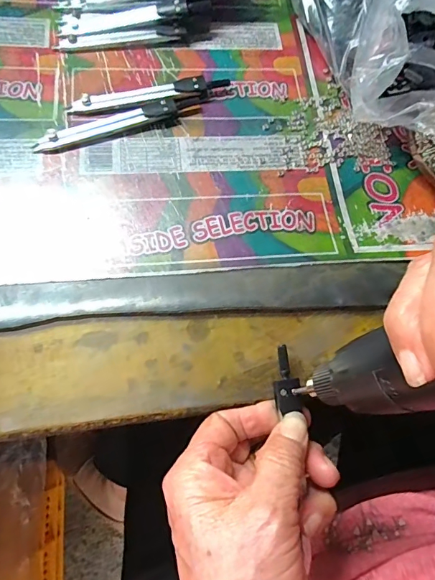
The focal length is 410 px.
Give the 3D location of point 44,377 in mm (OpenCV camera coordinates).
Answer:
(-93, 47, 220)

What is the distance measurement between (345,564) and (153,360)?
17.2 centimetres

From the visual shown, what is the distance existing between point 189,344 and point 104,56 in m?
0.228

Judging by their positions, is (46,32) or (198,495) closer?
(198,495)

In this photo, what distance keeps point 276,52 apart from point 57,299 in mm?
254

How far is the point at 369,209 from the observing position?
0.920 ft

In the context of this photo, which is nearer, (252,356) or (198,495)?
(198,495)

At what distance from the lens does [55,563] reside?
0.705 m

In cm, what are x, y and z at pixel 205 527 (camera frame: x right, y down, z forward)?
(-0.5, 10.0, 17.3)

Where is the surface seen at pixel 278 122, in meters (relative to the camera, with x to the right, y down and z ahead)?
(0.044, -0.122, 0.299)

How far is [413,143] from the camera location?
0.287 metres

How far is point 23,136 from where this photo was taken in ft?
0.903

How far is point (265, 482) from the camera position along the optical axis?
0.183 metres

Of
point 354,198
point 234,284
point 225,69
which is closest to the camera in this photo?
point 234,284

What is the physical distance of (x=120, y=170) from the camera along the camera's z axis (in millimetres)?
274

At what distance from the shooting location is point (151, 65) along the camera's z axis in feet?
1.013

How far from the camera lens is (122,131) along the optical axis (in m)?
0.283

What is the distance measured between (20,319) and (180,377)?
3.73 inches

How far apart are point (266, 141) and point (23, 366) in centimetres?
21.6

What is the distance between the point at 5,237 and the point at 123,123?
0.110 metres

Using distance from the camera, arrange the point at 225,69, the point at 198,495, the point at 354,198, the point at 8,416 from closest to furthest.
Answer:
the point at 198,495, the point at 8,416, the point at 354,198, the point at 225,69

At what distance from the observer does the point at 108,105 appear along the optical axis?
288mm

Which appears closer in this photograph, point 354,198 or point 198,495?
point 198,495
